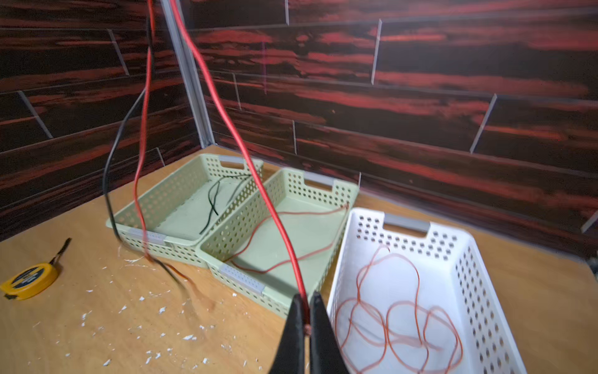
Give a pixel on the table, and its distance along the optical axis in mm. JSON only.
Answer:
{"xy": [97, 323], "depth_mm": 334}

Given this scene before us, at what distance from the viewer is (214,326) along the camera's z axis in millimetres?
329

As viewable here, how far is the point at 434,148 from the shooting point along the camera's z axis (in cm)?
47.6

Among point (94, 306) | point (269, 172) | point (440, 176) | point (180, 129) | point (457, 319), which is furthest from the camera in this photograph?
point (180, 129)

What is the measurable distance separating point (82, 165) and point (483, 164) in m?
1.05

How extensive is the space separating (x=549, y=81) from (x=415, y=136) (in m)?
0.21

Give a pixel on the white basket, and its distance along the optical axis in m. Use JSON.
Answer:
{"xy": [482, 308], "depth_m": 0.290}

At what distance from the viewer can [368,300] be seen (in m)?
0.35

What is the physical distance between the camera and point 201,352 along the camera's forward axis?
0.30m

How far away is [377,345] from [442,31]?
0.50 m

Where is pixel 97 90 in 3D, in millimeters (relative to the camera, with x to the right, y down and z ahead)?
(-598, -252, 600)

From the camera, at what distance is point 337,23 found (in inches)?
17.96

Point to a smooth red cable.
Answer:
(258, 181)

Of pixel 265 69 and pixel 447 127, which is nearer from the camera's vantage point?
pixel 447 127

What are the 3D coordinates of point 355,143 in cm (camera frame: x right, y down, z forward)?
(13.6, -10.5, 56.9)

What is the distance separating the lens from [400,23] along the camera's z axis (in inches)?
15.80

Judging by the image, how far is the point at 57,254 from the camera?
43.9 centimetres

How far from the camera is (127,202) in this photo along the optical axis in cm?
57.8

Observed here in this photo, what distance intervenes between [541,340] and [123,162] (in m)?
1.07

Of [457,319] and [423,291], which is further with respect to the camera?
[423,291]
